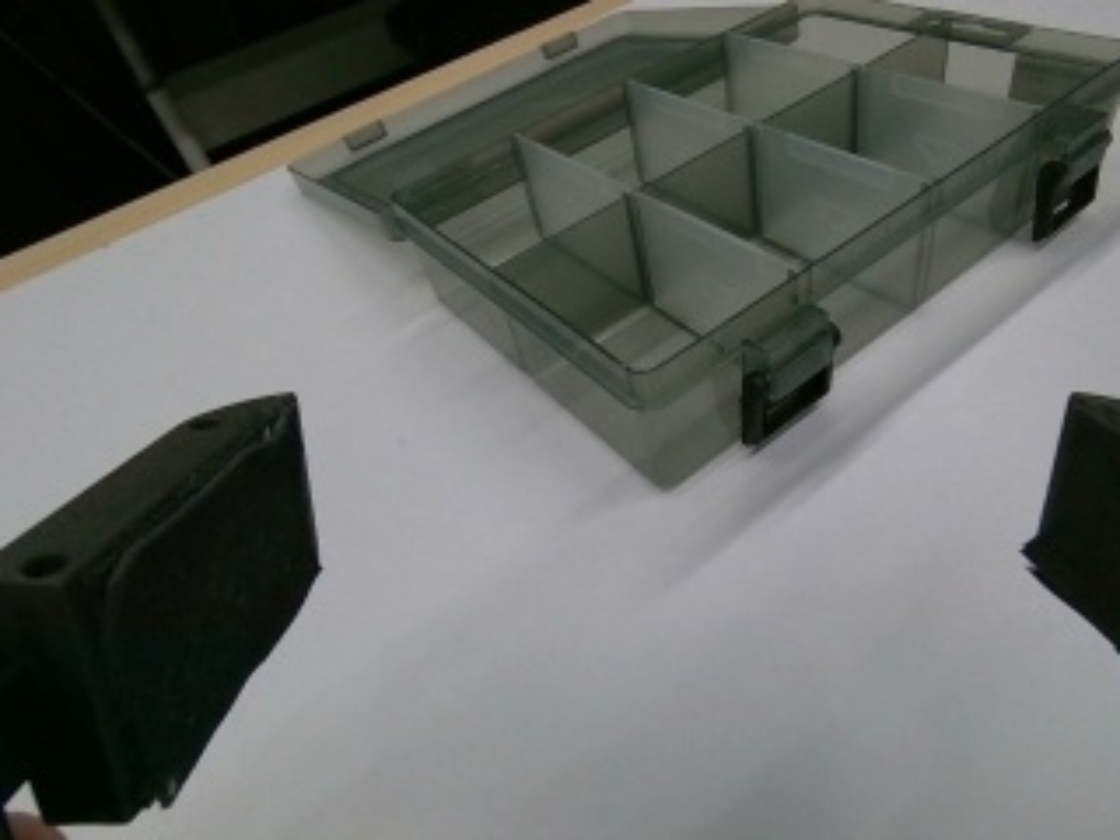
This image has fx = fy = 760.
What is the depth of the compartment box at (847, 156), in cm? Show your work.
True span ~ 21.5 cm
Endpoints: (473, 327), (1107, 38)
Span in pixels = sqrt((1107 - 473)**2 + (327 - 38)**2) = 697 px
Distance = focal length * true span / span in pixels = 760 * 21.5 / 697 = 23.4 cm
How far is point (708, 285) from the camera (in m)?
0.210
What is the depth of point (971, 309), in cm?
21.9
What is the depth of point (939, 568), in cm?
16.4
